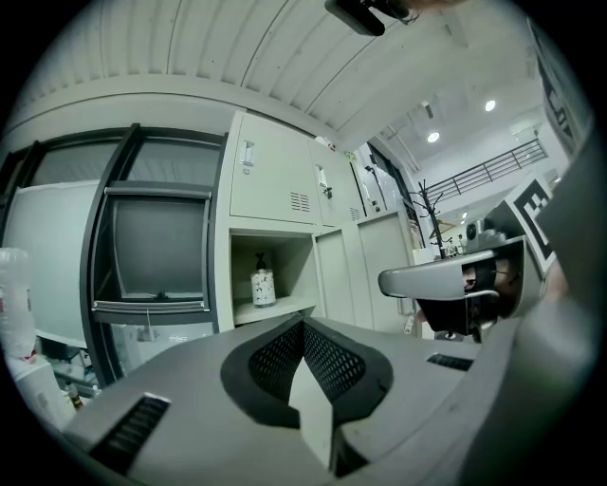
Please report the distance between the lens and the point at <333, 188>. 55.4 centimeters
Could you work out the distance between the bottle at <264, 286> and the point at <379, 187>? 91.3 centimeters
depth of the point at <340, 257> 37.9 centimeters
